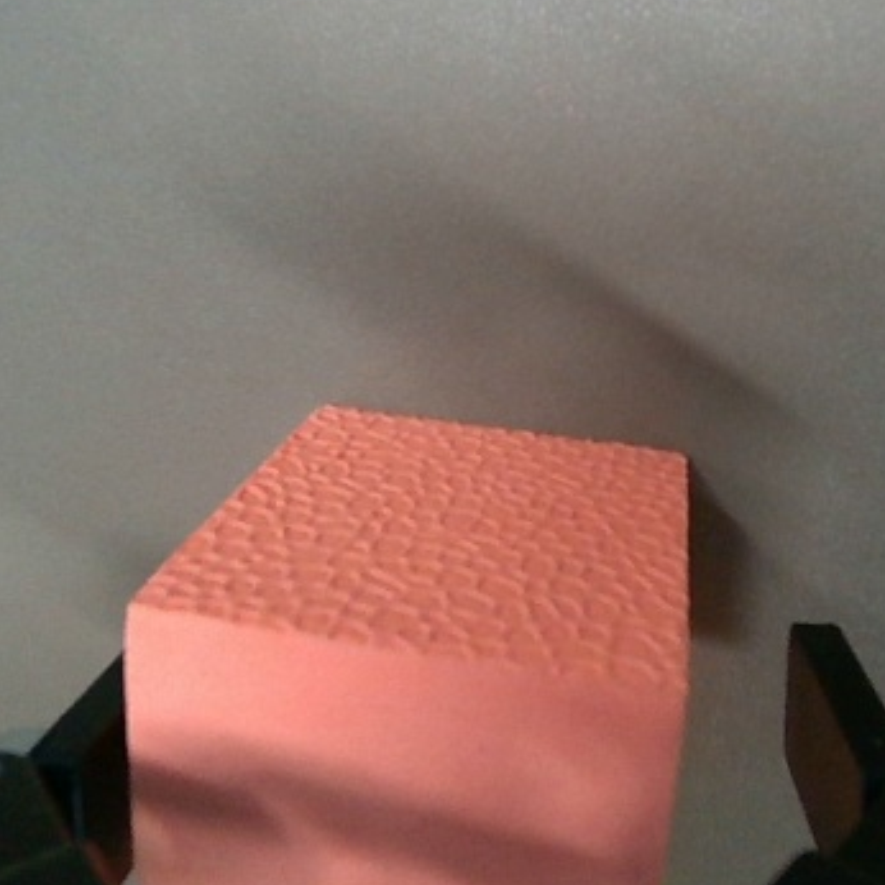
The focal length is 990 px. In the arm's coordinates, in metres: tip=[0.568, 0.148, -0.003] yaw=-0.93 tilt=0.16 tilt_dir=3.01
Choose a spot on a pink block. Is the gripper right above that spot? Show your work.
Pink block: at (407, 668)
Spot straight below the gripper: (505, 648)
Gap right in the picture ~ 0.000 m
Gap up in the picture ~ 0.034 m, ignoring height (the point only appears below the landing spot because of the viewpoint)
Picture right, in the arm's axes = (cos(yaw), sin(yaw)) = (cos(-0.93), sin(-0.93)) = (0.598, -0.802)
Picture up, in the arm's axes = (-sin(yaw), cos(yaw)) = (0.802, 0.598)
Move = gap right * picture right + gap up * picture up = 0.000 * (0.598, -0.802) + 0.034 * (0.802, 0.598) = (0.027, 0.020) m
Goal = tip + move = (0.568, 0.148) + (0.027, 0.020) = (0.595, 0.168) m
Length of the move = sqrt(0.027**2 + 0.020**2) = 0.034 m
Lined up (within 0.02 m)? 0.034 >= 0.02, so no
